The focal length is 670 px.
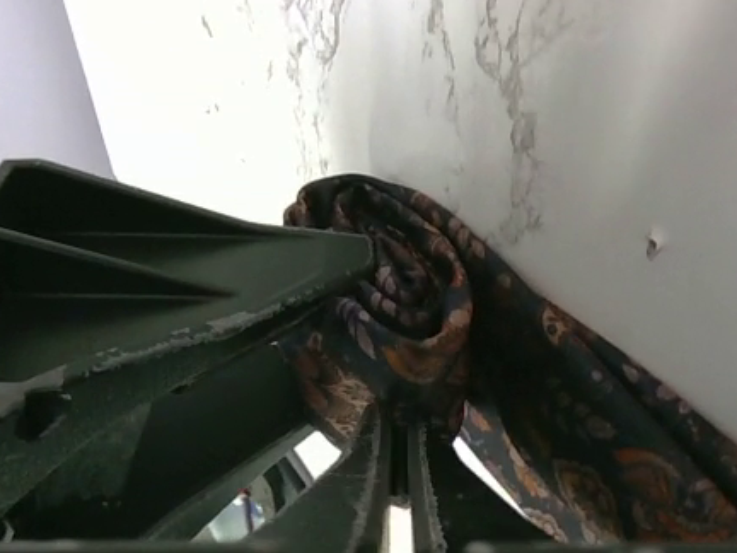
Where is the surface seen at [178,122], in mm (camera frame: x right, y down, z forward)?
(-96, -78, 350)

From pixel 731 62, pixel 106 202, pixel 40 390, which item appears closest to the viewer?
pixel 731 62

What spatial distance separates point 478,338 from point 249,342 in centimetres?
5.0

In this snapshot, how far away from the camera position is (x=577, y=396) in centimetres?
12.2

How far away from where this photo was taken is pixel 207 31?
0.263 metres

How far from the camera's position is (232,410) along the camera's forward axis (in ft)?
0.536

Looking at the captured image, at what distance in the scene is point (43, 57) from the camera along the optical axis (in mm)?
603

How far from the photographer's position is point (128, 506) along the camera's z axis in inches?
5.68

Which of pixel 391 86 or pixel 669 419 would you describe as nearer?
pixel 669 419

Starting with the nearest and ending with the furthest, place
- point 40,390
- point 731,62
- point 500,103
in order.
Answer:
1. point 731,62
2. point 40,390
3. point 500,103

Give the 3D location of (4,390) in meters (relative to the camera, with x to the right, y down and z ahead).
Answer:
(-0.056, 0.018, 0.105)

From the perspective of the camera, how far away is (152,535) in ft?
0.461

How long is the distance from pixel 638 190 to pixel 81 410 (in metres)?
0.097

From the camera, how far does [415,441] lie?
0.119m

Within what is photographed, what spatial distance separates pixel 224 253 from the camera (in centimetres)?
14.9

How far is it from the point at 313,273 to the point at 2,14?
1.834ft

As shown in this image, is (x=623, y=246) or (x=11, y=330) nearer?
(x=623, y=246)

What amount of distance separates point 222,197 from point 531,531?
0.268 m

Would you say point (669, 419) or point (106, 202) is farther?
point (106, 202)

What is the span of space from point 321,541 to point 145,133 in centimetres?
39.9

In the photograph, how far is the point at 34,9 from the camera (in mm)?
582

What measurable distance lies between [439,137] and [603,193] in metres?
0.047

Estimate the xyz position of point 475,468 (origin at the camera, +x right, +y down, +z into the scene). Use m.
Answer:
(0.028, 0.050, 0.171)
